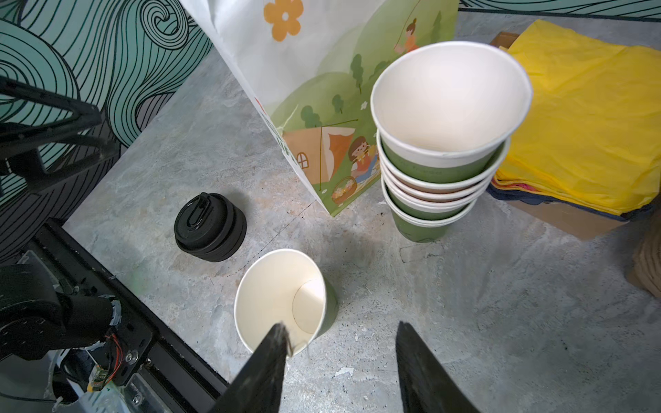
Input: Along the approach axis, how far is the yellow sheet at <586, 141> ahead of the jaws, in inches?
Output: 8.3in from the fingertips.
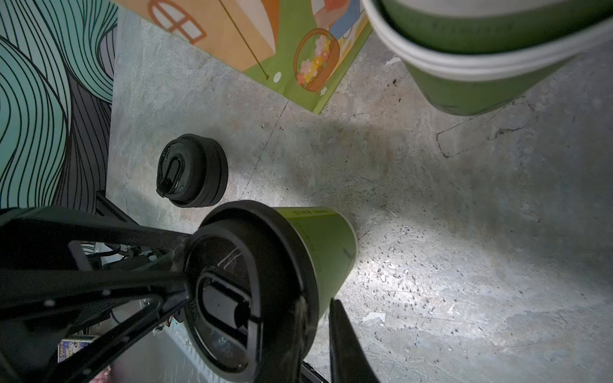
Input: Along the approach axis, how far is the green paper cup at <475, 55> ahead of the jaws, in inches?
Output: 0.4in from the fingertips.
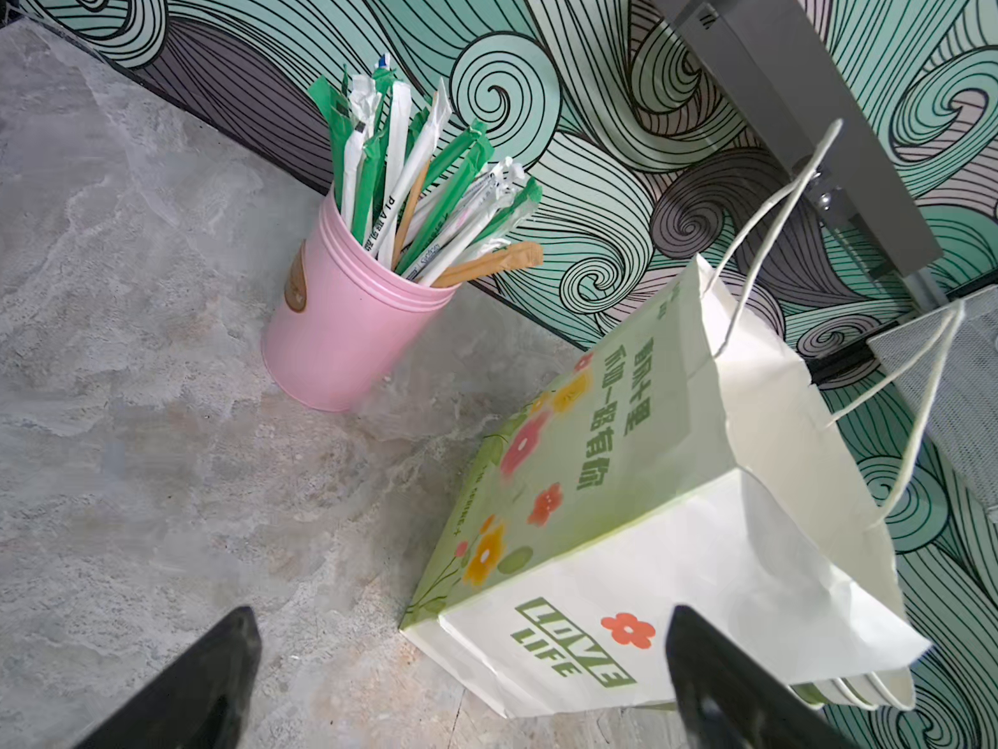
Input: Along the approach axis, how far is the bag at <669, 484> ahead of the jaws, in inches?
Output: 3.0in from the fingertips.
